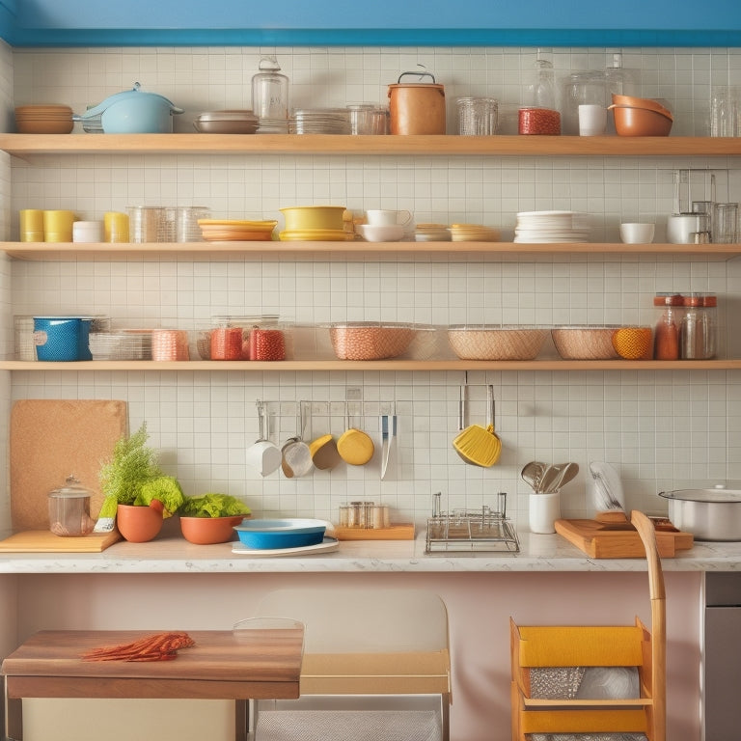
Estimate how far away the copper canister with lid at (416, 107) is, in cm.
352.7
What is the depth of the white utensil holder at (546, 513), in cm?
360.4
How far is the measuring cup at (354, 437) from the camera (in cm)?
370.1
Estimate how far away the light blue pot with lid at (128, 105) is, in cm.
352.7
